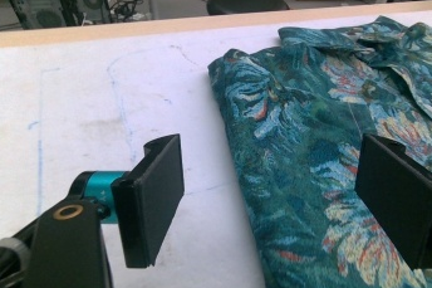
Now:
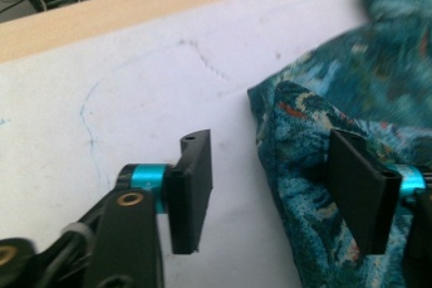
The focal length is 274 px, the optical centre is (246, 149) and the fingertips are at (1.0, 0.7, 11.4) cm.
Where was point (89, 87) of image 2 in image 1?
[113, 59]
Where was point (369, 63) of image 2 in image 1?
[276, 62]
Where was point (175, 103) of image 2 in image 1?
[165, 72]
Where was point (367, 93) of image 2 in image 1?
[273, 75]
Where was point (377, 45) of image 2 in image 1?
[280, 54]
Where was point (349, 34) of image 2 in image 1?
[266, 49]
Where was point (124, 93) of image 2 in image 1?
[135, 64]
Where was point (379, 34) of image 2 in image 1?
[281, 49]
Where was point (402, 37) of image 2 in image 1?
[293, 52]
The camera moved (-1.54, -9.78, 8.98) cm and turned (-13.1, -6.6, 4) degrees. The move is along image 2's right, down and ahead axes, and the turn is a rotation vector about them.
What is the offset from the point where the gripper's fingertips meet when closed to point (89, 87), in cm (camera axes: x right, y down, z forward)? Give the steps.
Same point in image 1: (113, 59)
Lens distortion: small
With the camera's turn undone = (113, 59) rotated by (13.1, 6.6, -4) degrees = (130, -1)
Shift in y = -1 - 87 = -88 px
Pixels from centre = -1 - 149 = -150 px
Depth = (focal length · move down - pixels from centre · move ahead) / shift = (274 · (-9.78) - (-150) · 8.98) / (-88) = (-2679.72 - (-1347)) / (-88) = -1332.72 / (-88) = 15.1 cm
Right of the camera = (x - centre x) · depth / focal length = (89 - 246) · 15.1 / 274 = -8.7 cm
Down from the camera = (y - centre y) · depth / focal length = (87 - 149) · 15.1 / 274 = -3.4 cm
Offset = (right, down, depth) - fingertips = (-8.7, -3.4, 15.1) - (1.0, 0.7, 11.4) = (-9.7, -4.1, 3.7) cm
Between the fingers? no
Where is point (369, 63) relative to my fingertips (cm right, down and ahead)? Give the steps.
Same point in image 1: (276, 62)
Lens distortion: small
With the camera's turn undone = (276, 62) rotated by (13.1, 6.6, -4) degrees = (304, -20)
Shift in y = -20 - 63 = -83 px
Pixels from centre = -20 - 149 = -169 px
Depth = (focal length · move down - pixels from centre · move ahead) / shift = (274 · (-9.78) - (-169) · 8.98) / (-83) = (-2679.72 - (-1517.62)) / (-83) = -1162.1 / (-83) = 14.0 cm
Right of the camera = (x - centre x) · depth / focal length = (369 - 246) · 14.0 / 274 = 6.3 cm
Down from the camera = (y - centre y) · depth / focal length = (63 - 149) · 14.0 / 274 = -4.4 cm
Offset = (right, down, depth) - fingertips = (6.3, -4.4, 14.0) - (1.0, 0.7, 11.4) = (5.3, -5.1, 2.6) cm
Between the fingers? no
